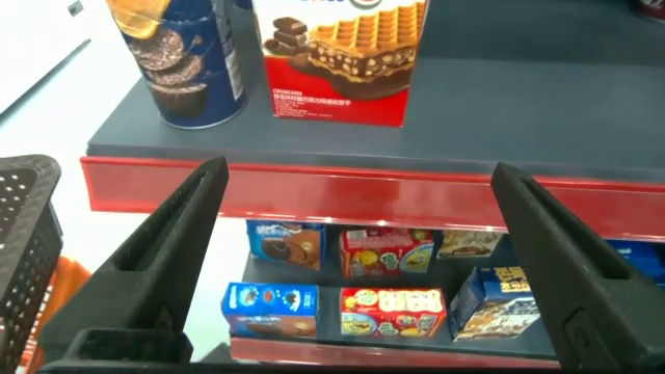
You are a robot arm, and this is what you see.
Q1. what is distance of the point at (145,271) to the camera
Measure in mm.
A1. 77

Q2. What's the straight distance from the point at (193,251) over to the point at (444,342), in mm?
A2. 511

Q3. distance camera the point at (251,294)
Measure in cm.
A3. 49.5

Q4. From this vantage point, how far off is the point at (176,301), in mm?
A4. 87

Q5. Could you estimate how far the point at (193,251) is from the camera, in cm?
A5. 9.8

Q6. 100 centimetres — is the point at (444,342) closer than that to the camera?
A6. Yes.

